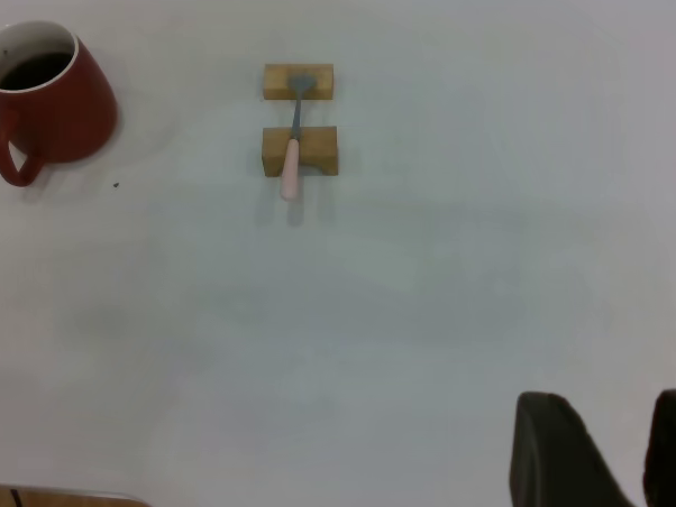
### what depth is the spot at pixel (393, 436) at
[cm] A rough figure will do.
about 46 cm

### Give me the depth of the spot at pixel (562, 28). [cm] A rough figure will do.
about 64 cm

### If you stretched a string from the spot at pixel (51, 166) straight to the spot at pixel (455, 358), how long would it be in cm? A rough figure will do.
about 36 cm

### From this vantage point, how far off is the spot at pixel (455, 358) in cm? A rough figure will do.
about 48 cm

